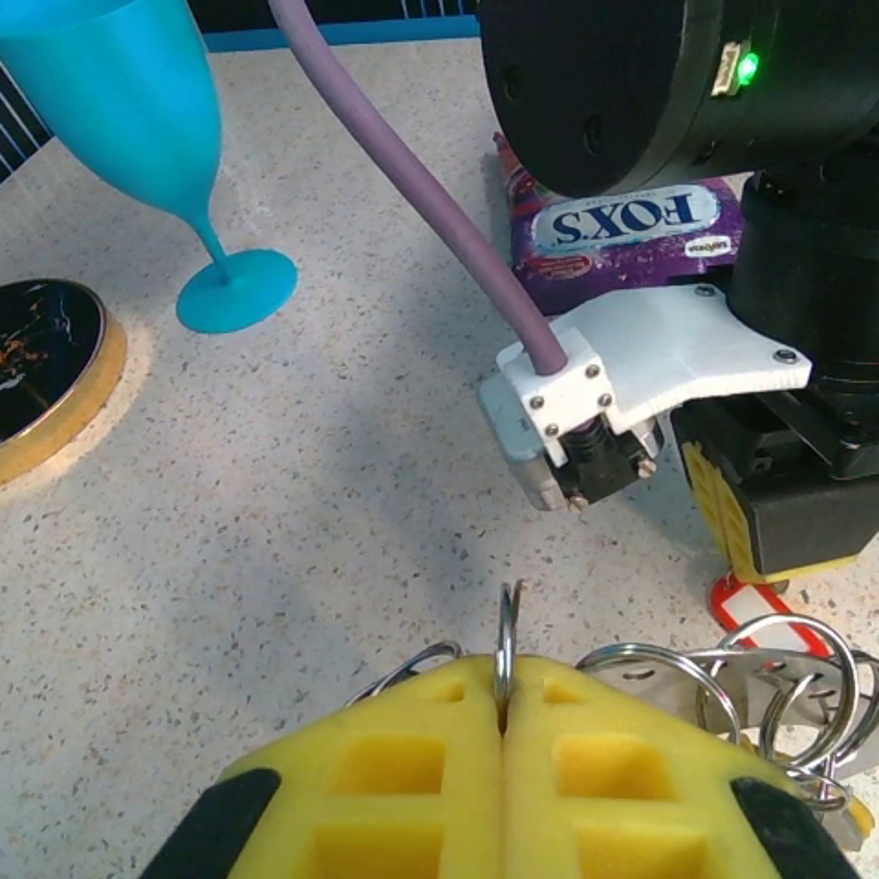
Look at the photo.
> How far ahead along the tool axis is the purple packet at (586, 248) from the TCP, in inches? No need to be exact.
About 12 in.
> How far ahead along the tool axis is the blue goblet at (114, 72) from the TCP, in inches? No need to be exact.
About 10 in.
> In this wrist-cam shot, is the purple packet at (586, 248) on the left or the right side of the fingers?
Right.
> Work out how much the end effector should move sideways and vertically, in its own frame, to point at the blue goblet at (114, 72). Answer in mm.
162 mm left, then 75 mm up.
